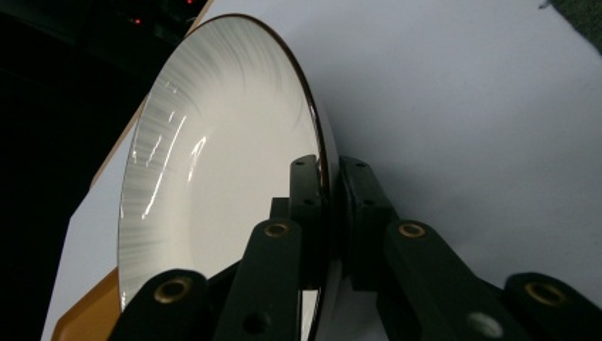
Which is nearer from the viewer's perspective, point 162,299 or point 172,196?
point 162,299

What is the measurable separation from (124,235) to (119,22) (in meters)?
1.618

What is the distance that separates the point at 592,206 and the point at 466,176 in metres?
0.029

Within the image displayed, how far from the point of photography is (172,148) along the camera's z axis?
0.652ft

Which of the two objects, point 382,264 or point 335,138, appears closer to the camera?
point 382,264

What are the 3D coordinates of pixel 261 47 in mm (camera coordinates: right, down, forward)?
(-17, -56, 140)

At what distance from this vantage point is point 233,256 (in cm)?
15.7

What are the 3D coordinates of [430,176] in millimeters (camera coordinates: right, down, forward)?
(43, 2, 102)

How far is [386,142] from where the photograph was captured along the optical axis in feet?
0.388

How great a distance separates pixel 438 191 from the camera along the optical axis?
9.9 centimetres

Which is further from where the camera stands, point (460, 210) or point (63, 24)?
point (63, 24)

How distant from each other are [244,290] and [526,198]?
7.6 cm

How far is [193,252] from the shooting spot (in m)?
0.182

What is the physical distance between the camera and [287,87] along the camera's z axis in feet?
0.451

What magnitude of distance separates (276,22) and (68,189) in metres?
1.301

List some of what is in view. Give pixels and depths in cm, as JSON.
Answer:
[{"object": "bowl", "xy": [213, 164], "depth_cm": 18.5}]

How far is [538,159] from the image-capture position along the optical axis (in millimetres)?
81

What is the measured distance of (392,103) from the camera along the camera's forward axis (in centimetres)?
12.1
